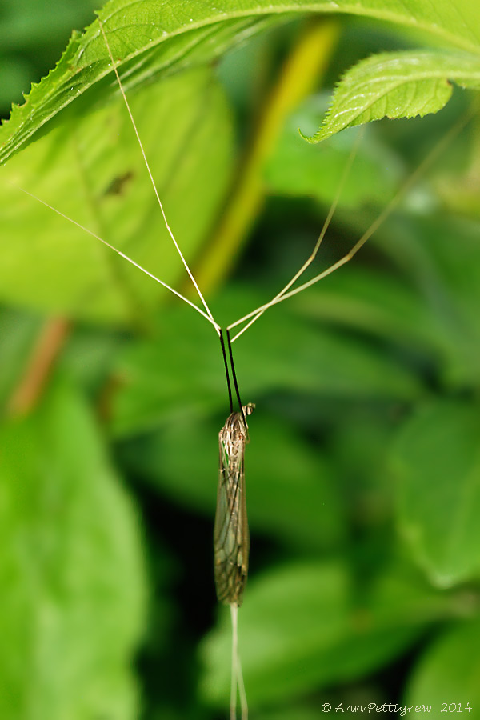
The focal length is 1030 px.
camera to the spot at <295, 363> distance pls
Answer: Around 0.109 metres.
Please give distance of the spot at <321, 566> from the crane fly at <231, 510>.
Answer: Around 0.017 metres.
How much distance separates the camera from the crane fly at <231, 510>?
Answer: Around 0.096 metres.
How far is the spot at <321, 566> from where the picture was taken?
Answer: Around 0.109 metres.
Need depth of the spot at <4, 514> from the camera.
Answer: Around 0.099 metres.
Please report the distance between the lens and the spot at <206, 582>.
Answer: Around 0.115 metres.
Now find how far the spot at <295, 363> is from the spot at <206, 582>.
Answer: Around 0.027 metres.
